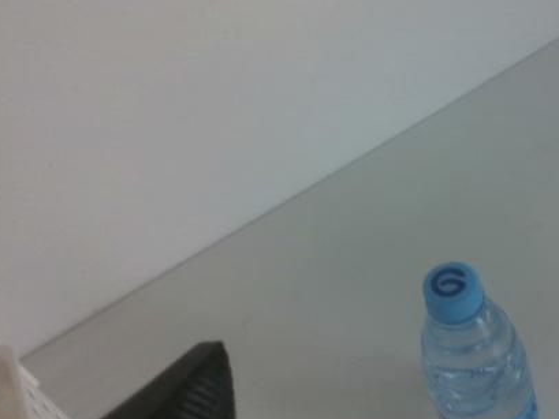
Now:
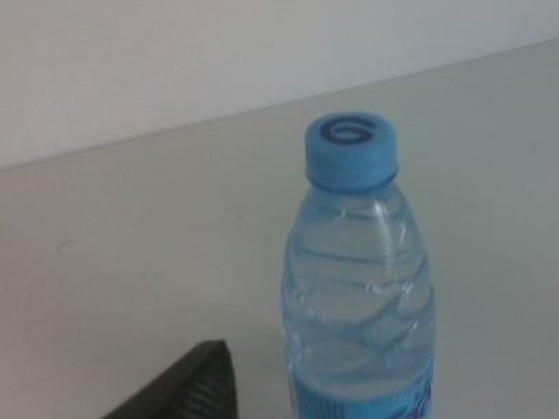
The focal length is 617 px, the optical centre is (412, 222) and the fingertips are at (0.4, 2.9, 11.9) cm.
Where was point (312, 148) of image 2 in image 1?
[429, 300]
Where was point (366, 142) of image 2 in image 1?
[463, 291]
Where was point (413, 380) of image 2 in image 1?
[522, 407]
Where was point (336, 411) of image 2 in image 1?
out of view
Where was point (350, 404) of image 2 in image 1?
out of view
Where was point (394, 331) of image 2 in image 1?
[506, 385]
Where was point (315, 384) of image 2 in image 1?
out of view
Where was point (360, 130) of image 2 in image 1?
[456, 280]
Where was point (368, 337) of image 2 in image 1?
[488, 395]
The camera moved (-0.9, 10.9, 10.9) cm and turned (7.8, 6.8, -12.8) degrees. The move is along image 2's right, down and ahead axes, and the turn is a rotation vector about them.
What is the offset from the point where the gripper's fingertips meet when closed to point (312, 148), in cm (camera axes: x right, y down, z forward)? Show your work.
In image 1: (429, 300)
Lens distortion: small
Corrected for the turn = (429, 300) rotated by (-7.8, -6.8, 12.8) degrees = (328, 381)
Shift in y = 381 − 148 = 233 px
Pixels from centre = 381 − 222 = 159 px
Depth = (focal length × move down − pixels from centre × move ahead) / shift = (617 × 10.9 − 159 × 10.9) / 233 = (6725.3 − 1733.1) / 233 = 4992.2 / 233 = 21.4 cm
Right of the camera = (x − centre x) × depth / focal length = (312 − 412) × 21.4 / 617 = -3.5 cm
Down from the camera = (y − centre y) × depth / focal length = (148 − 222) × 21.4 / 617 = -2.6 cm
From the fingertips = (right, down, depth) − fingertips = (-3.5, -2.6, 21.4) − (0.4, 2.9, 11.9) = (-3.9, -5.5, 9.5) cm
Between the fingers? no
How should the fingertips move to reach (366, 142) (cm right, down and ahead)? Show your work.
In image 1: (463, 291)
Lens distortion: small
Corrected for the turn = (463, 291) rotated by (-7.8, -6.8, 12.8) degrees = (364, 379)
Shift in y = 379 − 142 = 237 px
Pixels from centre = 379 − 222 = 157 px
Depth = (focal length × move down − pixels from centre × move ahead) / shift = (617 × 10.9 − 157 × 10.9) / 237 = (6725.3 − 1711.3) / 237 = 5014 / 237 = 21.2 cm
Right of the camera = (x − centre x) × depth / focal length = (366 − 412) × 21.2 / 617 = -1.6 cm
Down from the camera = (y − centre y) × depth / focal length = (142 − 222) × 21.2 / 617 = -2.7 cm
From the fingertips = (right, down, depth) − fingertips = (-1.6, -2.7, 21.2) − (0.4, 2.9, 11.9) = (-2.0, -5.6, 9.3) cm
Between the fingers? no
